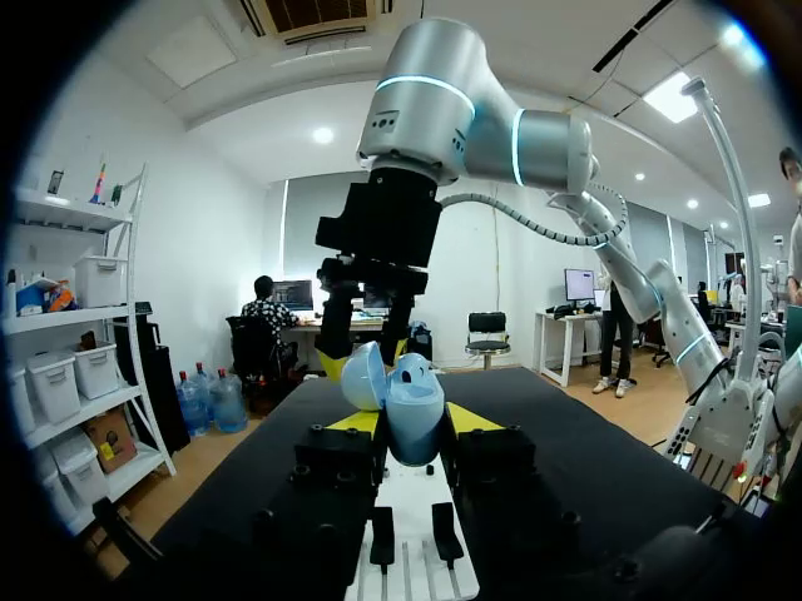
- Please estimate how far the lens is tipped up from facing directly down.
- roughly 88°
